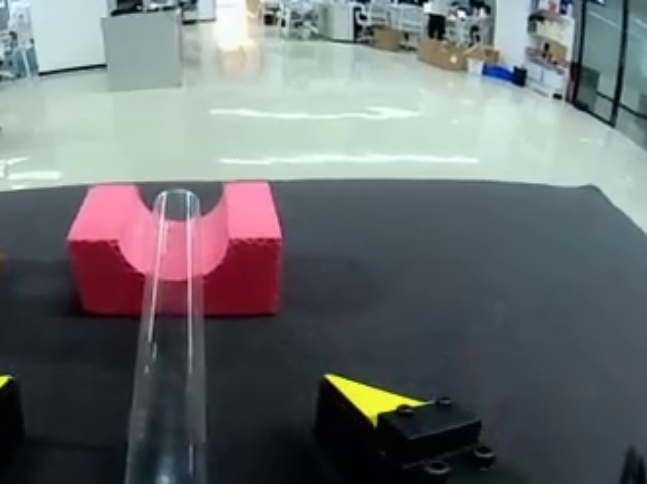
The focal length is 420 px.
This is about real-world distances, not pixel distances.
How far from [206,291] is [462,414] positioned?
0.105 m

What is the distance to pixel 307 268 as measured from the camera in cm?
19.6

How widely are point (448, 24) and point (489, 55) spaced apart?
79.3cm

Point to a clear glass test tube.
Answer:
(167,408)

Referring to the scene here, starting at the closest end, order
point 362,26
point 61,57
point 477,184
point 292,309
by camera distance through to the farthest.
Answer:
point 292,309 < point 477,184 < point 61,57 < point 362,26

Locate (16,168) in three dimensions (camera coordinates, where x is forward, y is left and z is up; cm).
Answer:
(188.7, 174.4, 44.5)

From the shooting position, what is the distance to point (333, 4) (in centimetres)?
555.0

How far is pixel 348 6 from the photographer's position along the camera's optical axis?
5.611 metres

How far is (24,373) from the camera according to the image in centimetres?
11.5

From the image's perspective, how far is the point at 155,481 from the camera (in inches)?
3.49

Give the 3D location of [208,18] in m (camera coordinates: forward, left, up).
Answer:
(5.187, 1.443, 3.248)

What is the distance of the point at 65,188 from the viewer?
0.232m

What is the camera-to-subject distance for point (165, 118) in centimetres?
276.4

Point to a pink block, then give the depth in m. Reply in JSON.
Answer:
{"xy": [243, 264], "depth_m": 0.150}

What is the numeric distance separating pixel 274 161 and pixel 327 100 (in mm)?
1357

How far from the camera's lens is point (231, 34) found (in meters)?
5.153

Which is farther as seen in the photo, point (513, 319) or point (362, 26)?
point (362, 26)

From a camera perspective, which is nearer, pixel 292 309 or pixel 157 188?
pixel 292 309

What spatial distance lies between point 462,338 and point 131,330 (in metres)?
0.138
